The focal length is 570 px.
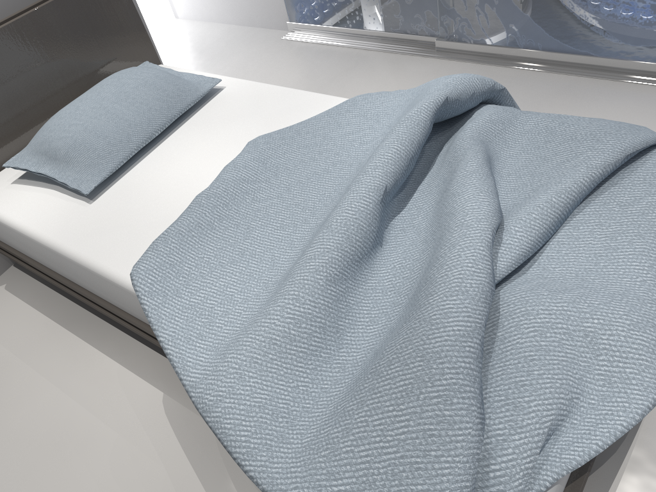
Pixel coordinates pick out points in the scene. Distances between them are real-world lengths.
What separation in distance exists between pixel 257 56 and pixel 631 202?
100 inches

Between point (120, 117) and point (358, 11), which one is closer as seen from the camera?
point (120, 117)

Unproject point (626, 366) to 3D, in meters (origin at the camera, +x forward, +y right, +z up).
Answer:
(1.00, 0.52, -0.21)

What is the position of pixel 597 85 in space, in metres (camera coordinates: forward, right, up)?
(2.47, 1.17, 0.70)

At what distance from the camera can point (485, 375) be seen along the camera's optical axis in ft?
3.41

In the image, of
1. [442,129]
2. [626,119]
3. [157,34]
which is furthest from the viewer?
[157,34]

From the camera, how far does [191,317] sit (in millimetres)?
1339

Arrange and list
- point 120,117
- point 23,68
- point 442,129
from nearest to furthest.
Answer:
point 442,129
point 120,117
point 23,68

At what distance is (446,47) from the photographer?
2.90m

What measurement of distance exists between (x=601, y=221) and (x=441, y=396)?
0.64 metres

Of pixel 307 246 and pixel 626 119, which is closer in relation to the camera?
pixel 307 246

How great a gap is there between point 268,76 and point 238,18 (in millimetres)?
837

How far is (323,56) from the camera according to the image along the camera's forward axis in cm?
320

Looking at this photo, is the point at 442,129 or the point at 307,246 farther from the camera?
the point at 442,129

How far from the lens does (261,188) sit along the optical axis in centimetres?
163

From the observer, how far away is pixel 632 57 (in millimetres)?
2417

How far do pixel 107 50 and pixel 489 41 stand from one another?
68.8 inches

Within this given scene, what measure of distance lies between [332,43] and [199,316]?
237 centimetres

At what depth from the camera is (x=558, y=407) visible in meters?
0.95

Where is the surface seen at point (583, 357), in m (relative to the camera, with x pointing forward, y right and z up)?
(1.02, 0.46, -0.20)

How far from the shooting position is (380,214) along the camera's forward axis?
1.35 meters

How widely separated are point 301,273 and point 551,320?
51 cm

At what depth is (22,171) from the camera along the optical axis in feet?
6.75
